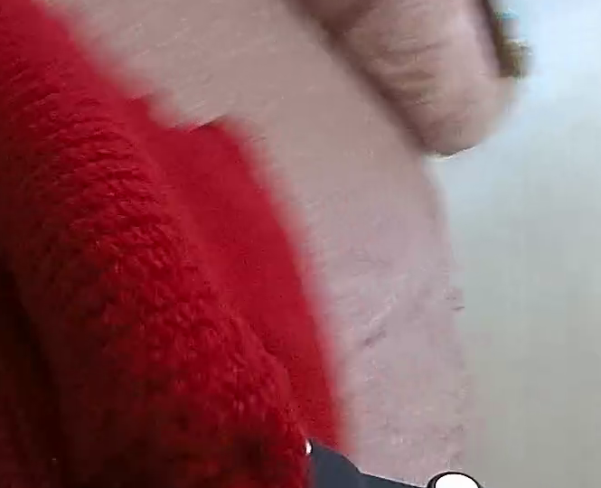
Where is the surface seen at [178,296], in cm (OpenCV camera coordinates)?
(-1.6, 0.7, 7.3)

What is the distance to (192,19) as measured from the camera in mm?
383

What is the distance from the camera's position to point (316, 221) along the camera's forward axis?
489 mm

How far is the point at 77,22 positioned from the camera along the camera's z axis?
0.271 meters

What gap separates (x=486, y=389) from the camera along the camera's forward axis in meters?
1.817

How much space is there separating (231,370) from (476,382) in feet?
6.363

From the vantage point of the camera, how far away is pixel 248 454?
7.0 cm

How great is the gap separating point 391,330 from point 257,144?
0.285m

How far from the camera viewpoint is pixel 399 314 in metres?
0.647

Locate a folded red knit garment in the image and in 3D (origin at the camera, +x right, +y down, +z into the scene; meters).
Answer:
[42, 244], at (-0.036, 0.000, 0.073)

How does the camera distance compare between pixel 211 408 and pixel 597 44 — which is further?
pixel 597 44

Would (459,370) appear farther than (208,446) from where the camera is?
Yes

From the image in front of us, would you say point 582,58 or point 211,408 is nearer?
point 211,408

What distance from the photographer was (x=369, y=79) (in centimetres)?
79.4

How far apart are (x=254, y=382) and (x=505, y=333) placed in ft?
6.391

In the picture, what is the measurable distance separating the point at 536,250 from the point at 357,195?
4.975 feet

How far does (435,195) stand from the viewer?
101.8 centimetres

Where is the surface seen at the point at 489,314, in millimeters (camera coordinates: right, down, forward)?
(687, 254, 1901)
